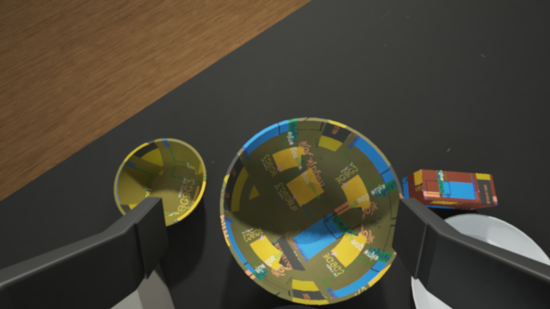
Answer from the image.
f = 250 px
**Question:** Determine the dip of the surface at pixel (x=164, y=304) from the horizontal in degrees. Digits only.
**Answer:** 90

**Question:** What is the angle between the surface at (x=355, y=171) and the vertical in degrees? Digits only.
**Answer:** 27

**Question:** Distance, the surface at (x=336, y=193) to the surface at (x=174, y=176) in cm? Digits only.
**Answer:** 17.7

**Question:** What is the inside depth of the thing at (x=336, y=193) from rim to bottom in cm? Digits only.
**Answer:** 7.5

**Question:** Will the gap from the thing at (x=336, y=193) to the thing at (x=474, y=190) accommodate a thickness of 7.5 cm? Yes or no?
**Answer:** no

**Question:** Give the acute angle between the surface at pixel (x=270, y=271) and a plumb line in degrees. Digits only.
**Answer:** 20

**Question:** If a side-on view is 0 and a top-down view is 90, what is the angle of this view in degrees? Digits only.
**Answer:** 71

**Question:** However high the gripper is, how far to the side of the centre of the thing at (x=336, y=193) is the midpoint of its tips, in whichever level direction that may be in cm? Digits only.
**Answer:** 3.4

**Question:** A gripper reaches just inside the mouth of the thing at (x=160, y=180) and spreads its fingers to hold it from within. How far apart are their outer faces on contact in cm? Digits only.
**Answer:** 8.1

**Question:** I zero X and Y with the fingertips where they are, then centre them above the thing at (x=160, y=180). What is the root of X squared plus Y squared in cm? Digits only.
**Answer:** 12.1

